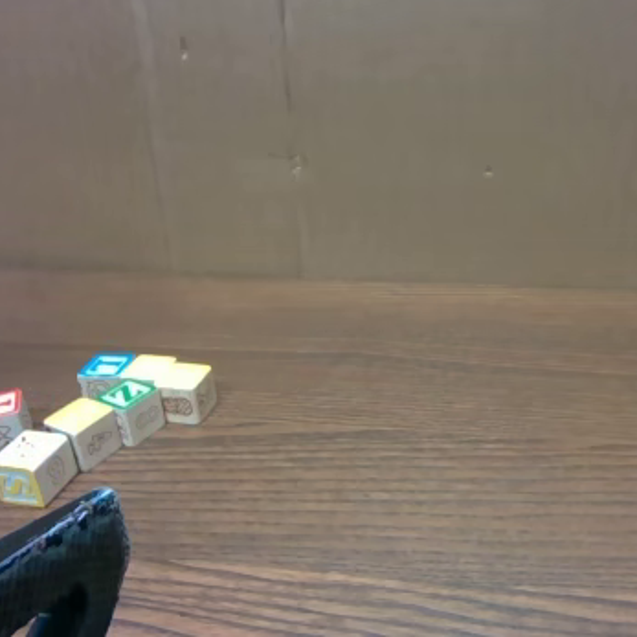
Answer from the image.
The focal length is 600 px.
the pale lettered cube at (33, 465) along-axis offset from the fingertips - 19.2 cm
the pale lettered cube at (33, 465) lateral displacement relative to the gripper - left 21.3 cm
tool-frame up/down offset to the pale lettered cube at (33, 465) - down 15.0 cm
